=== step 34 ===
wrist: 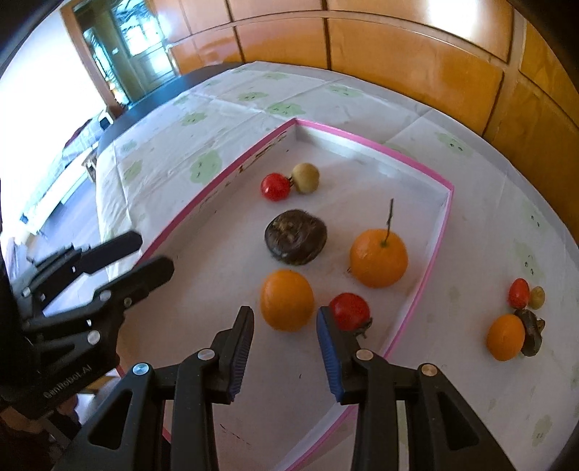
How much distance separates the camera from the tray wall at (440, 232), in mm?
139
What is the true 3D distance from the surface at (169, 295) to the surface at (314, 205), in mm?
151
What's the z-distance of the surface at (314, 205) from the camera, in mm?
193
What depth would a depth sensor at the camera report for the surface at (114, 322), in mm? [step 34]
80
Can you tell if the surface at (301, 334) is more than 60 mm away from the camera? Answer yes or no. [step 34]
Yes
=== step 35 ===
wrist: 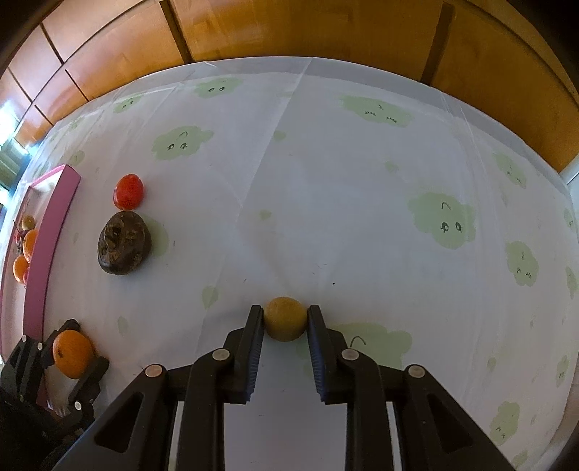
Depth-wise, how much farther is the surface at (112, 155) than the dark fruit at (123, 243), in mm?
60
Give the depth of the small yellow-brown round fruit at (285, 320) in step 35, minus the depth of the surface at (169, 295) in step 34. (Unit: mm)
-65
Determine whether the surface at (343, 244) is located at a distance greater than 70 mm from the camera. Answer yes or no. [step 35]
Yes
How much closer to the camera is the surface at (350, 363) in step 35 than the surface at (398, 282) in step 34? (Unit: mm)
80
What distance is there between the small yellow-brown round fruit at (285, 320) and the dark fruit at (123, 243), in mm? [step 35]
116
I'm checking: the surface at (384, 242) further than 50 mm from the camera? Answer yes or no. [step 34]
Yes
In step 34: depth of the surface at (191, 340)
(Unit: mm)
154
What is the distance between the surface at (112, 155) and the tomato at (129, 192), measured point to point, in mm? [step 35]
109
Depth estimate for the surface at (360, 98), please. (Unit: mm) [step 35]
174
